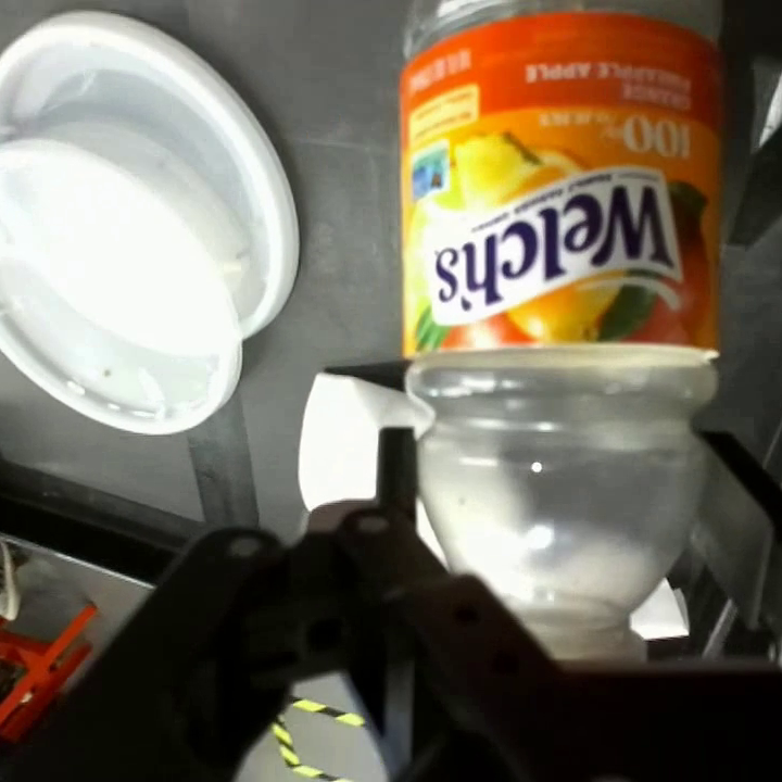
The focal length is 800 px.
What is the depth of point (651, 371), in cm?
13.8
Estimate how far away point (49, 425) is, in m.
0.389
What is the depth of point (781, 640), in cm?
12.9
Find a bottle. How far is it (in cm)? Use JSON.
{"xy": [562, 90], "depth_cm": 13.3}
